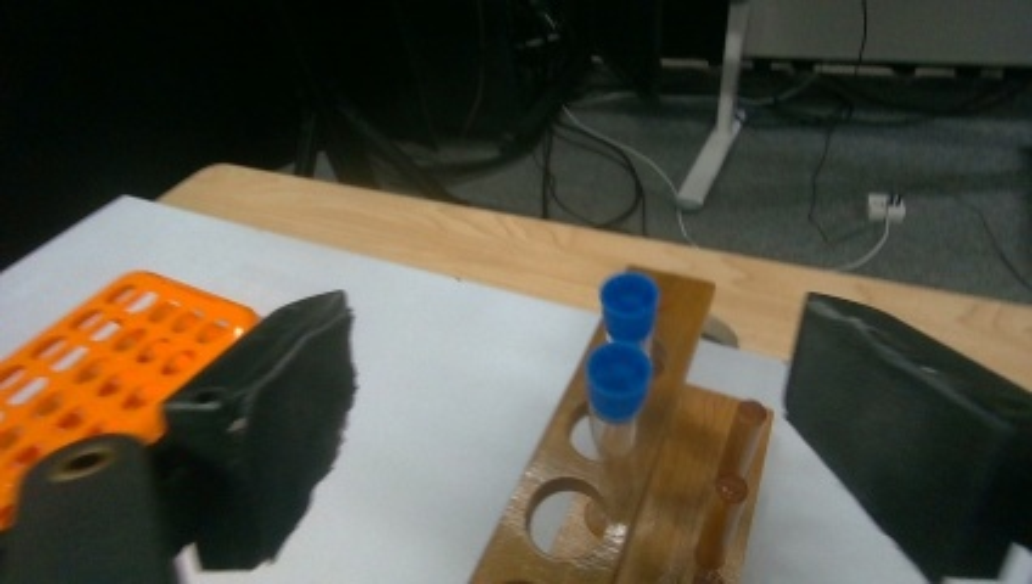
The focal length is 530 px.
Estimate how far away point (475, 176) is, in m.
1.659
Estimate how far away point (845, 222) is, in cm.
126.6
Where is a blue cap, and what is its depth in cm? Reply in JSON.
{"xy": [629, 295], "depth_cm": 15.2}
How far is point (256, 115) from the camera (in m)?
1.404
